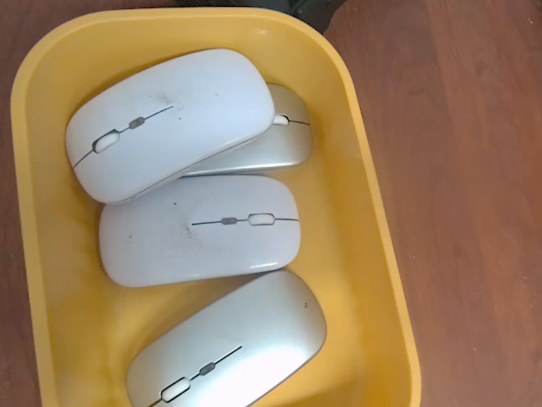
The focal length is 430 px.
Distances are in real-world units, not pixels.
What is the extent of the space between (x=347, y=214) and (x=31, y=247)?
6.33 inches

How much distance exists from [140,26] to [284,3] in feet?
0.26

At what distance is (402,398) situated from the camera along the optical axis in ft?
0.69

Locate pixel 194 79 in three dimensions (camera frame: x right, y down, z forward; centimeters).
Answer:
(-3.8, -6.2, 26.1)

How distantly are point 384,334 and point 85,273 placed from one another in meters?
0.16

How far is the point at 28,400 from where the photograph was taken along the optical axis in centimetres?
26.5

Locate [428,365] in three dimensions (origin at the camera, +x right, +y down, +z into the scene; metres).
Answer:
(0.106, 0.104, 0.273)

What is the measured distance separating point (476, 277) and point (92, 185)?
24.8 centimetres

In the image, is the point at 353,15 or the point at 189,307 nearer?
the point at 189,307

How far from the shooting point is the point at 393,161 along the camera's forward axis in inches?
12.38

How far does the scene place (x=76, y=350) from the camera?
227 mm

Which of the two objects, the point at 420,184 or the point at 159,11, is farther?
the point at 420,184

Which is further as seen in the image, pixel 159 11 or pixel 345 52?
pixel 345 52

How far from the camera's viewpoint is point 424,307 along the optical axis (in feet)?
0.93

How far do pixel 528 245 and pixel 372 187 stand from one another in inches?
6.33

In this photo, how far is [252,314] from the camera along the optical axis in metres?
0.25

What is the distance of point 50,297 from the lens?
0.22 m

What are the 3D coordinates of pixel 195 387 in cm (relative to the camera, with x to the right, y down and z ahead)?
(-3.7, 9.2, 24.0)

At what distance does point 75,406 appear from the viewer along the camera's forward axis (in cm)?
21.4

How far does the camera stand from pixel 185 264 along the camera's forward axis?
26.2 cm

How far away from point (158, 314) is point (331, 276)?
0.345 ft

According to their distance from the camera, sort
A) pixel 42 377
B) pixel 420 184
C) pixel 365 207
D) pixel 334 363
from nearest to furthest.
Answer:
1. pixel 42 377
2. pixel 365 207
3. pixel 334 363
4. pixel 420 184

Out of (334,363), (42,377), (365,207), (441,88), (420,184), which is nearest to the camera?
(42,377)
